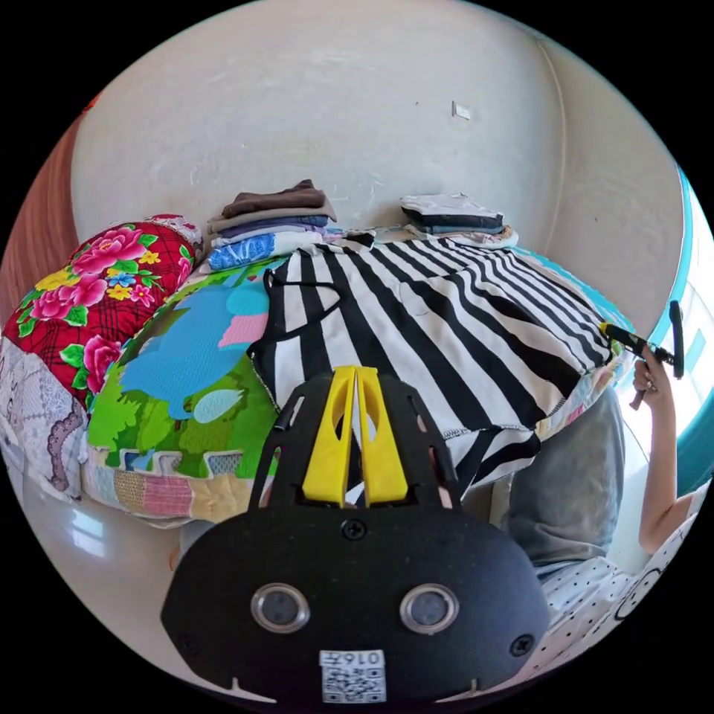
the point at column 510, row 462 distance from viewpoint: 8.5 inches
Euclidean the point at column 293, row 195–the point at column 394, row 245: 15.9 inches
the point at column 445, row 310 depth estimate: 12.8 inches
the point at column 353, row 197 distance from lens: 33.4 inches
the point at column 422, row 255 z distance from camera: 22.0 inches
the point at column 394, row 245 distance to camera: 25.0 inches
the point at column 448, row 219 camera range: 25.7 inches
